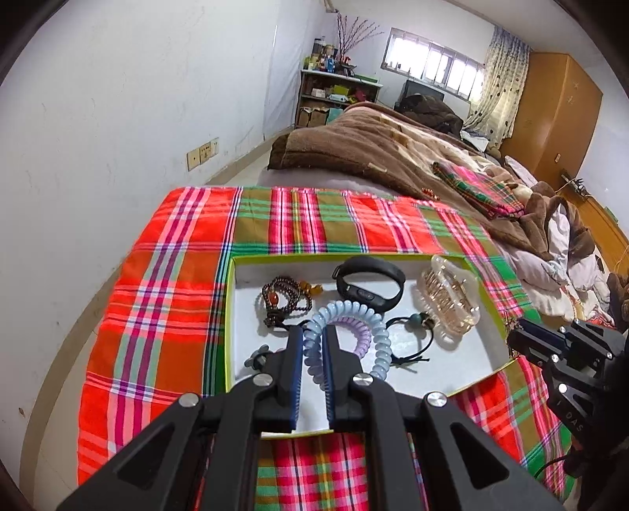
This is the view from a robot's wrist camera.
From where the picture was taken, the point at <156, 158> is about 718 millimetres away.
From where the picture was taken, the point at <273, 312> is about 198 millimetres away.
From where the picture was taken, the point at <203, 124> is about 894 millimetres away.
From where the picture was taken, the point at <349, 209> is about 338 millimetres away.
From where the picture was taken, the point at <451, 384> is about 184 millimetres away.
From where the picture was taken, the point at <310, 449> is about 141 millimetres away.
